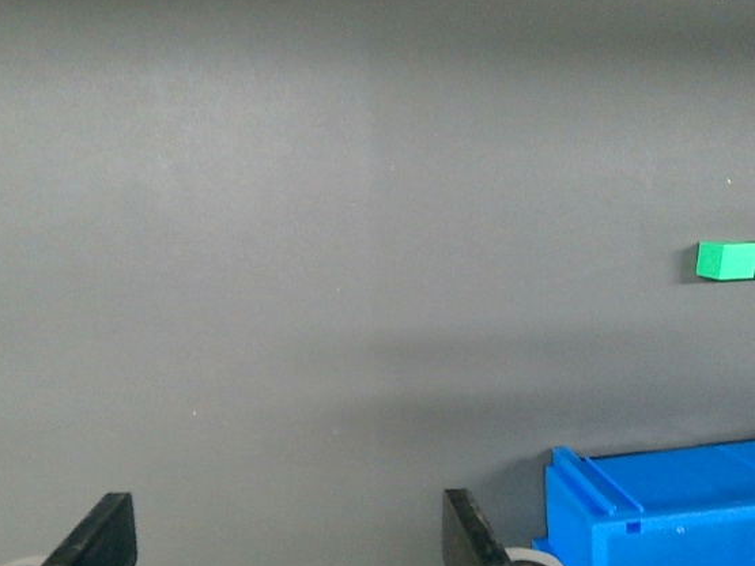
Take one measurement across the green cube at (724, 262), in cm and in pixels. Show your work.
Physical size ≈ 3.8 cm
Endpoints: (724, 242), (724, 280)
Apparent size = 280 - 242 = 38 px
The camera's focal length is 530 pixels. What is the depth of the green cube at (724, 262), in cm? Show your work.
Distance = focal length · physical size / apparent size = 530 · 3.8 / 38 = 53.0 cm
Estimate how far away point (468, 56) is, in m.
0.510
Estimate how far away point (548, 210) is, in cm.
54.1
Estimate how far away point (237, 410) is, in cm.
58.9
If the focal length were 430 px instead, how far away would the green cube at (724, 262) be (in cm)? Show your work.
Distance = focal length · physical size / apparent size = 430 · 3.8 / 38 = 43.0 cm
